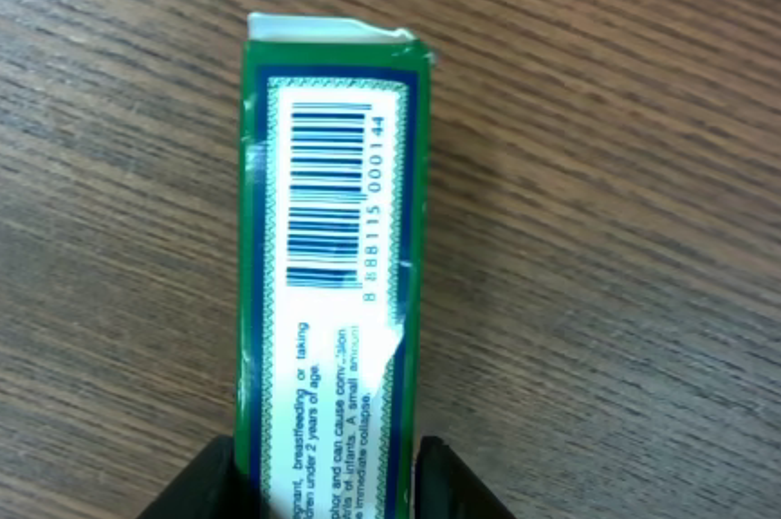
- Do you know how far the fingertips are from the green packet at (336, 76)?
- 6 cm.
